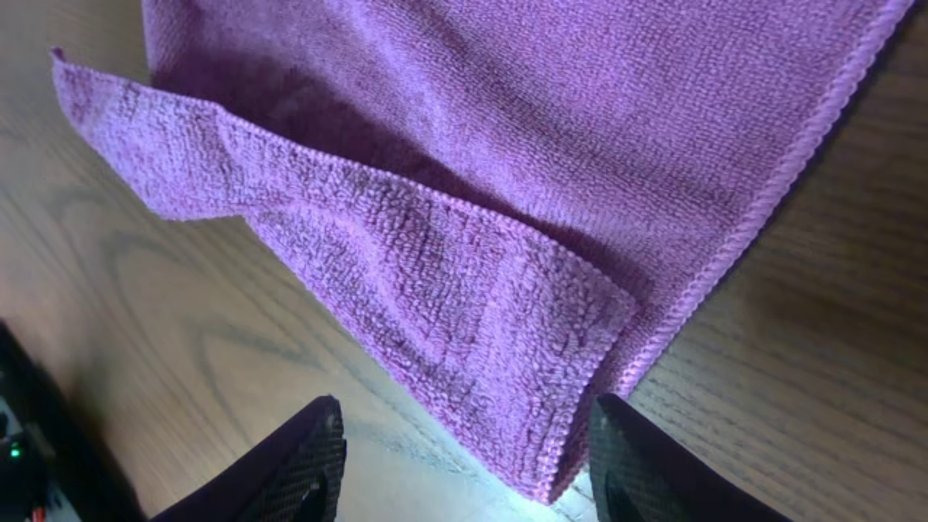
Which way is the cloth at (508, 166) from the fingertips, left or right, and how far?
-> Right 1.4cm.
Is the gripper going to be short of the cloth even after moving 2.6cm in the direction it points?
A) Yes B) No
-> A
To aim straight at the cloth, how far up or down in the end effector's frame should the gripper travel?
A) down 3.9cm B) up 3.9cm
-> B
